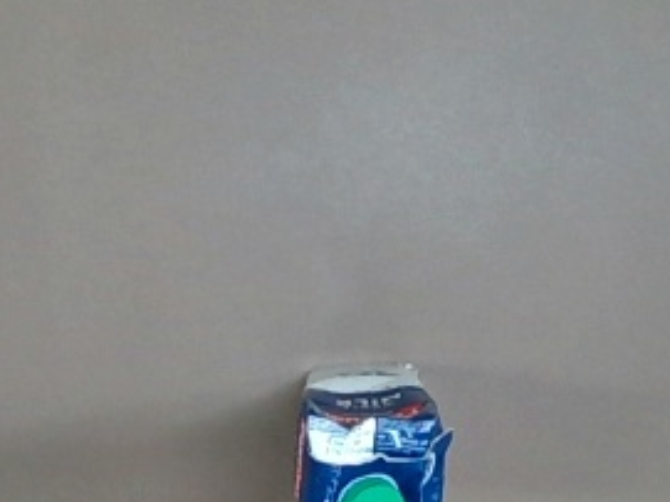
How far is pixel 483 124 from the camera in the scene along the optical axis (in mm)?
663

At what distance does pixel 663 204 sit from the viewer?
66.8 centimetres

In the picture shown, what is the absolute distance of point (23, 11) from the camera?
2.127 ft

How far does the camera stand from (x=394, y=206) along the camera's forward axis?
0.659 metres

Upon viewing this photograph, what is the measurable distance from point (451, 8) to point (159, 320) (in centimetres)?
28.4

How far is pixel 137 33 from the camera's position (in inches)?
25.66

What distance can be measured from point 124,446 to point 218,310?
11.5cm

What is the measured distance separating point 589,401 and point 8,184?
0.424 meters

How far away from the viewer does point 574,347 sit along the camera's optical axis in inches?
26.13

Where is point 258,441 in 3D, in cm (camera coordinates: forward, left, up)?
(65.1, 5.3, -13.2)

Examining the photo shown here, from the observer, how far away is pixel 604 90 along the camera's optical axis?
0.667m

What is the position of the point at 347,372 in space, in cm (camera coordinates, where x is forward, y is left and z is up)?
(63.9, -0.8, -8.2)

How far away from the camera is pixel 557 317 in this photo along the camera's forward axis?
2.177 ft

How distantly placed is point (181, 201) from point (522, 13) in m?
0.258

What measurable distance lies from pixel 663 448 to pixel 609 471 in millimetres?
41

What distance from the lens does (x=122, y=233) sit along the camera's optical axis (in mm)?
649

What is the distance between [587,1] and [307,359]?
0.301m

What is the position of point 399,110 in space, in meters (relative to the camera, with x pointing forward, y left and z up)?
(0.660, -0.042, 0.092)
